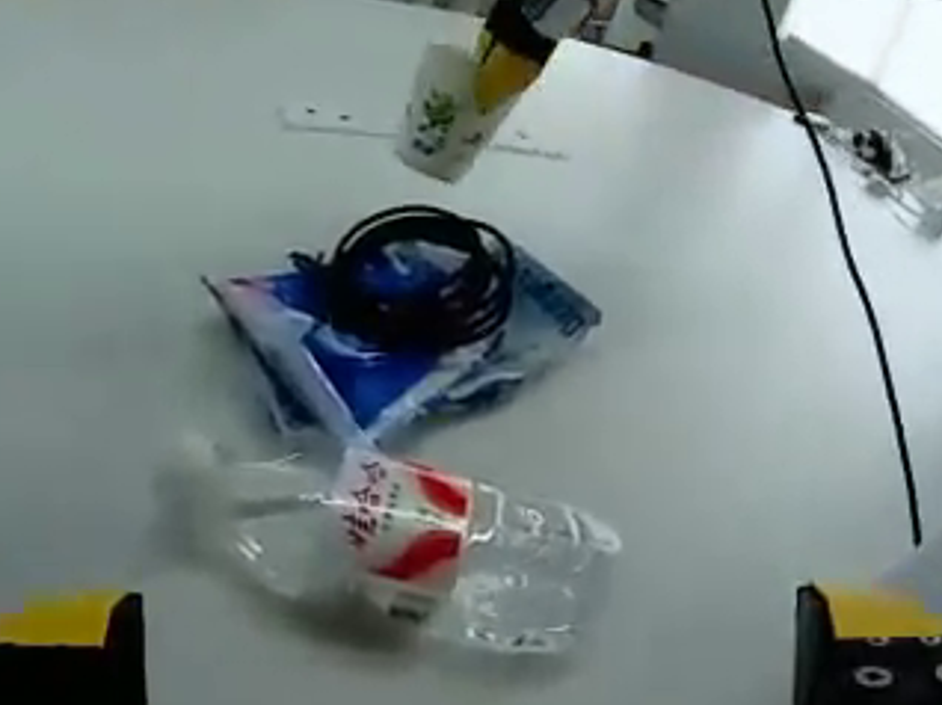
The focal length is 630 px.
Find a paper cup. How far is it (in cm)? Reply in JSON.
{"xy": [445, 134], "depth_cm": 38.6}
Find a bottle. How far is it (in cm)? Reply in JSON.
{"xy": [487, 567], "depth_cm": 20.3}
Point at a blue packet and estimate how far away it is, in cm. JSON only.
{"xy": [336, 386], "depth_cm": 27.5}
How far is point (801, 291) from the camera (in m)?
0.580
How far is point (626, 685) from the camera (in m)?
0.226
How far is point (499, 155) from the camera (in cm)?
59.7
